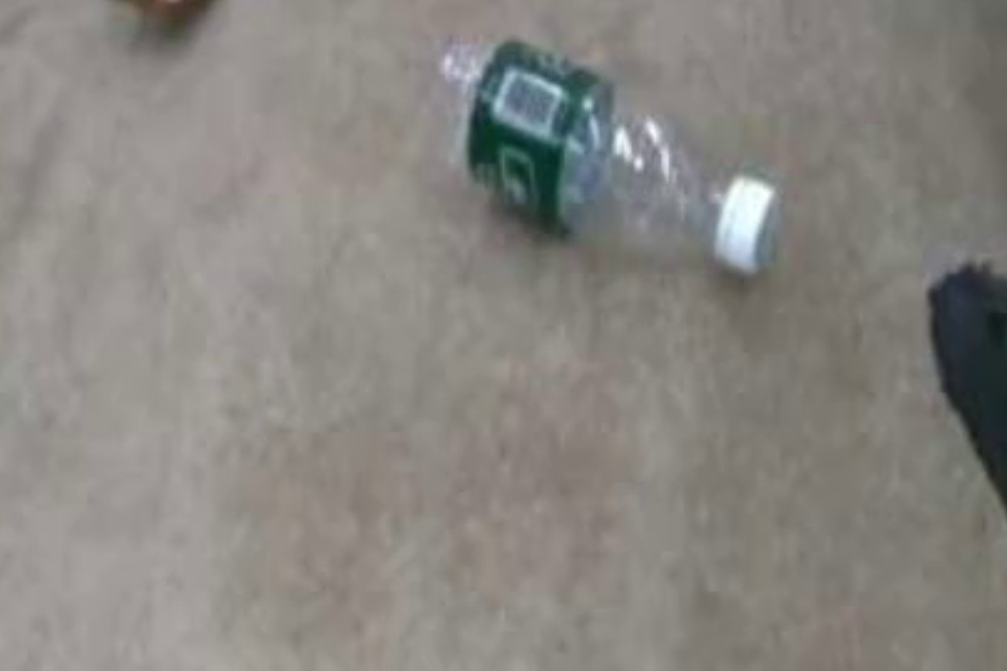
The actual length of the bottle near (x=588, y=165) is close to 0.174 m.
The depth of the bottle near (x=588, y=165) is 0.583 m.
